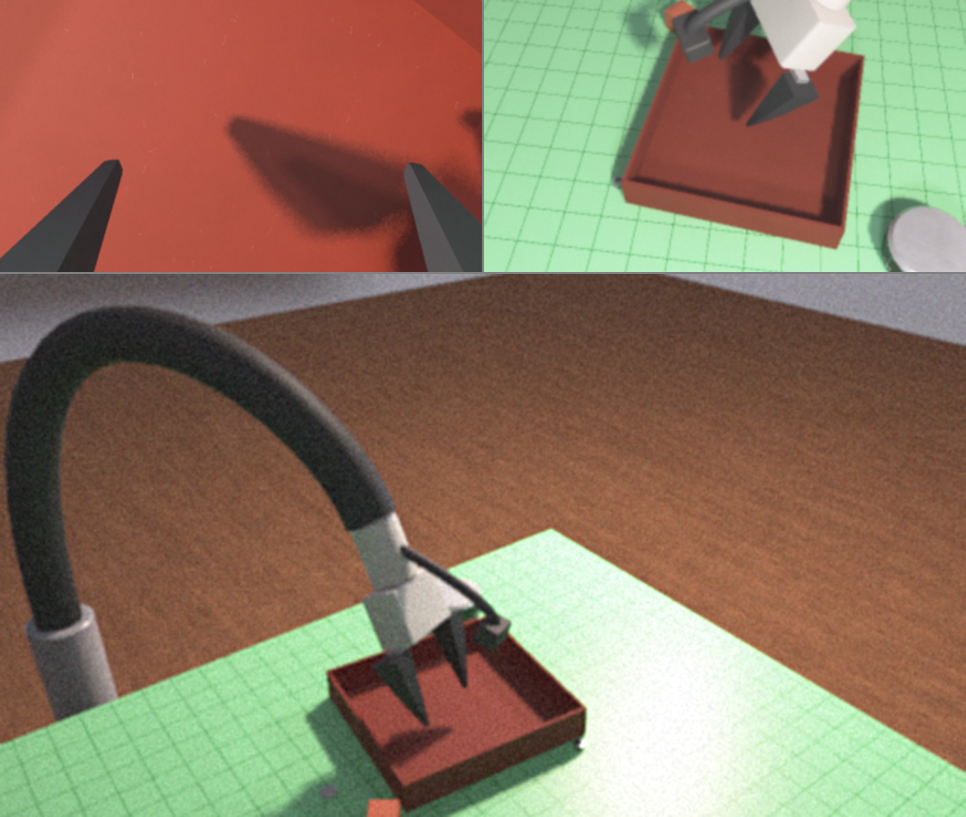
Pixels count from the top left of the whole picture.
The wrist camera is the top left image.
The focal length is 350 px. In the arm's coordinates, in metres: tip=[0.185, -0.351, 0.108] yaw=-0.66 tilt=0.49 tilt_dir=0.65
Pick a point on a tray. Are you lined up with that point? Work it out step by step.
Tray: pixel (253, 90)
Going straight down, the gripper lands at: (252, 123)
Gap right in the image ≈ 0.000 m
Gap up in the image ≈ 0.014 m
Image right, in the arm's axes = (cos(yaw), sin(yaw)) = (cos(-0.66), sin(-0.66)) = (0.790, -0.613)
Image up, in the arm's axes = (-sin(yaw), cos(yaw)) = (0.613, 0.790)
Move = gap right × image right + gap up × image up = 0.000 × (0.790, -0.613) + 0.014 × (0.613, 0.790) = (0.009, 0.011) m
Goal = tip + move = (0.185, -0.351) + (0.009, 0.011) = (0.194, -0.340) m
Length of the move = √(0.009² + 0.011²) = 0.014 m
Lined up (within 0.02 m)? 0.014 < 0.02, so yes
